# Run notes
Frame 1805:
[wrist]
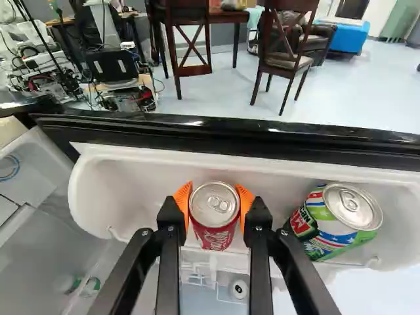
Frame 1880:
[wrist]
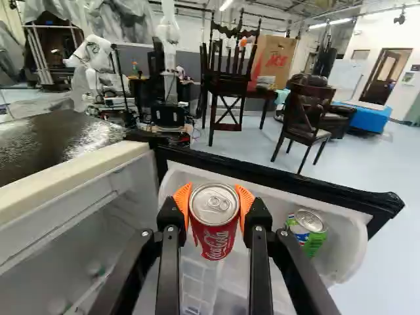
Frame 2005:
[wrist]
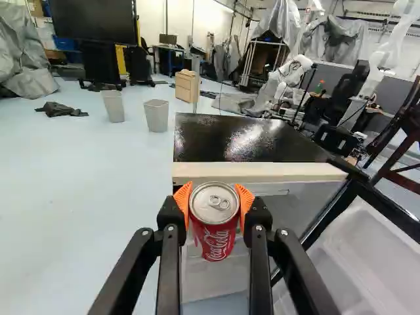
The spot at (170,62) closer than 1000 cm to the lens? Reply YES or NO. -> YES.
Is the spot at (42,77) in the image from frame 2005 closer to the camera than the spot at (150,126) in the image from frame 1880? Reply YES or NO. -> NO.
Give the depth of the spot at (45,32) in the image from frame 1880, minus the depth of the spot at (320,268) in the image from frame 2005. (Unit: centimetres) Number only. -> 267.1
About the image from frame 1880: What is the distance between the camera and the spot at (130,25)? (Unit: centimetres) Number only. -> 324.1
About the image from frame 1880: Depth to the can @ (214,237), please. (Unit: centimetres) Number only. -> 16.5
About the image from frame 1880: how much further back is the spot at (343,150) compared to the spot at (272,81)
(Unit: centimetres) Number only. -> 47.1
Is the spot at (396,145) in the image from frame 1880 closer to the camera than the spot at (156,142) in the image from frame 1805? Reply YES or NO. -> NO.
